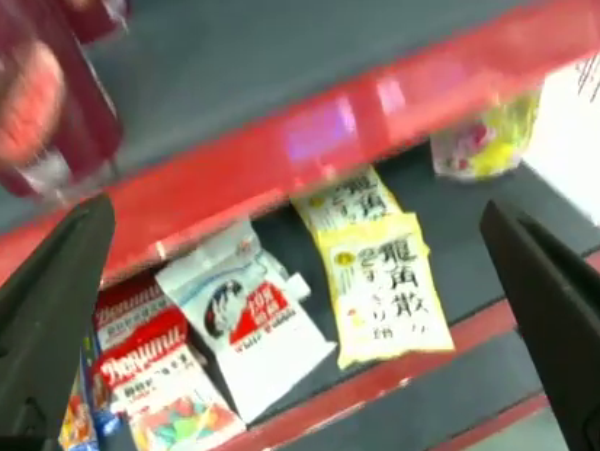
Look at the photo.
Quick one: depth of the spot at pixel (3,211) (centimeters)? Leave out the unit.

21

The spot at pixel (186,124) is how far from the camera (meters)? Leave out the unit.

0.22

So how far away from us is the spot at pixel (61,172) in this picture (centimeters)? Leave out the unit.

20

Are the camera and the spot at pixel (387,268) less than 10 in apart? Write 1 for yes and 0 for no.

0

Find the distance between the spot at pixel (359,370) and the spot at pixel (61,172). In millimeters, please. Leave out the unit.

444

